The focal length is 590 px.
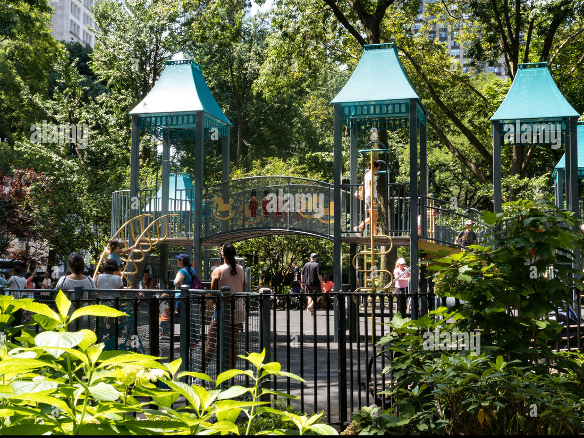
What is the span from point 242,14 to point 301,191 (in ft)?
30.7

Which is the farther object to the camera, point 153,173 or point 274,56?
point 153,173

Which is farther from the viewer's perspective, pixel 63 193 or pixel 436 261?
pixel 63 193

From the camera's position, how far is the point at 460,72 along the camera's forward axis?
27.1m

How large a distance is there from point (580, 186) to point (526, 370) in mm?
26693

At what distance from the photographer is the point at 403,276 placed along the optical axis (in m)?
16.4

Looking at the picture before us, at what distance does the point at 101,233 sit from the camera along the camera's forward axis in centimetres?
2946

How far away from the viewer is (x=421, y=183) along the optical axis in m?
16.4

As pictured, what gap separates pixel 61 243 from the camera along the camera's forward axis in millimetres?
27915

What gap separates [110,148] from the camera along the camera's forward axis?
108 feet

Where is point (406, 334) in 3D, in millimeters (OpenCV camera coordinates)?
(866, 868, 4424)

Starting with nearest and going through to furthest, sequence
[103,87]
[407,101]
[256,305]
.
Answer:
[256,305] → [407,101] → [103,87]

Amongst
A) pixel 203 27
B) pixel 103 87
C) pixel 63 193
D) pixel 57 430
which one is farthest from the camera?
pixel 103 87

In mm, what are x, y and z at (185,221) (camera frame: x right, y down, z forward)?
(-3072, 70, 16954)

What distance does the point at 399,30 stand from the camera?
25.6 metres

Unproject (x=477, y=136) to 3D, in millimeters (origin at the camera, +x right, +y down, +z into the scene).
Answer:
(9560, -4229, 30369)

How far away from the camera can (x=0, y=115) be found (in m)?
35.3

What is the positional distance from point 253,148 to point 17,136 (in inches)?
562

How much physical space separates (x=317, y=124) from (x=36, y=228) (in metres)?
21.6

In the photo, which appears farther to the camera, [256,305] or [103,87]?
[103,87]

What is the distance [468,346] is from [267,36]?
36803mm

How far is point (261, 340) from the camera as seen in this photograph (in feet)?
19.4

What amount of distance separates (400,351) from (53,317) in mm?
3245
